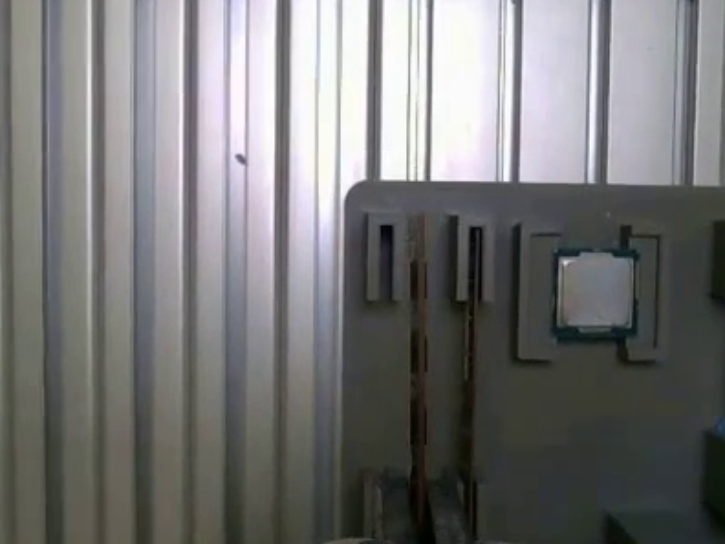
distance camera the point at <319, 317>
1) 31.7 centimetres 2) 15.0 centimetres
1)
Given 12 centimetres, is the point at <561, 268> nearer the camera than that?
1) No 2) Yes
1)
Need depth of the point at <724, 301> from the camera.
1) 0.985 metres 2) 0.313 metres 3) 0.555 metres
2)
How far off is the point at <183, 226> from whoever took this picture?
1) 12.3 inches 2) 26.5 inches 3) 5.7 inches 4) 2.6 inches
1)
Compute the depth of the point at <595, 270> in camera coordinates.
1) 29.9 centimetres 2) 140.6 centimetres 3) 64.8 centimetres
1)
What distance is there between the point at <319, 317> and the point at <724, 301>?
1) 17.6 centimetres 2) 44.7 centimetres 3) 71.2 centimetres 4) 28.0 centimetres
1)
